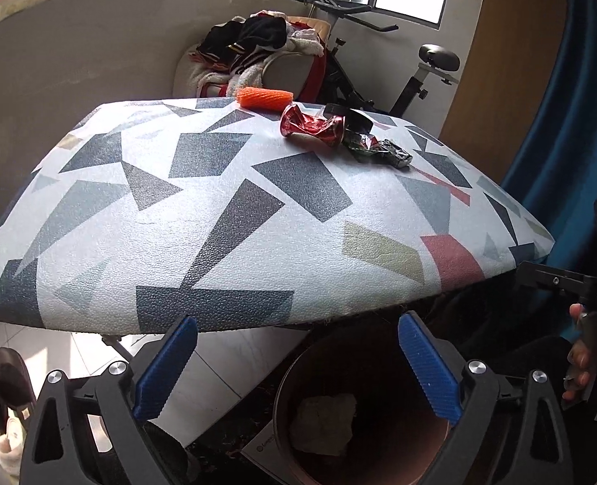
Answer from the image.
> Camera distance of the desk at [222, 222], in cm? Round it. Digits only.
23
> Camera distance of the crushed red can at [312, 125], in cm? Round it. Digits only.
37
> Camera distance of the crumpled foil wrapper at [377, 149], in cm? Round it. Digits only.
38
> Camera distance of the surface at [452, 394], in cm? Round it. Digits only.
6
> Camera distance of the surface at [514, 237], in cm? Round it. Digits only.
32
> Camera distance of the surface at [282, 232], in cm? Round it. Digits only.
23
